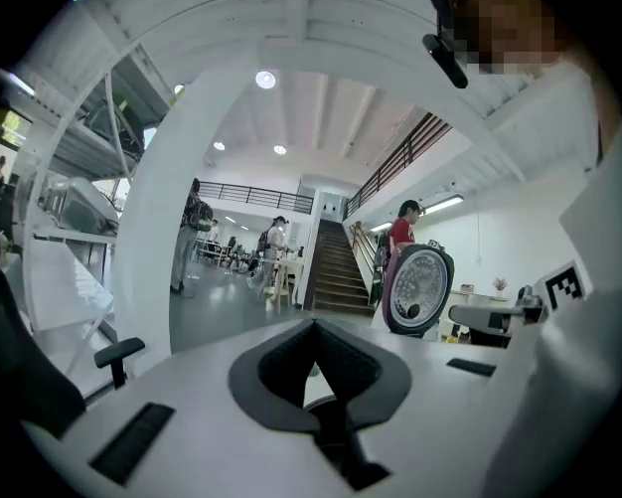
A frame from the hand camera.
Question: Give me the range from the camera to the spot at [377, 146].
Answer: That's 4.78 m.

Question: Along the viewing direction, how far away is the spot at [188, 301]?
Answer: 1.68 m.

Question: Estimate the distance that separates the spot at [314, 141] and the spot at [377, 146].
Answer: 2.48 m

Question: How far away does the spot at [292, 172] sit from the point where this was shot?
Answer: Depth: 5.87 m.

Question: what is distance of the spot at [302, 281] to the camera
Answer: Somewhere near 2.43 m.

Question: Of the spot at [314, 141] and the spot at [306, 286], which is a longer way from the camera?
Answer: the spot at [314, 141]

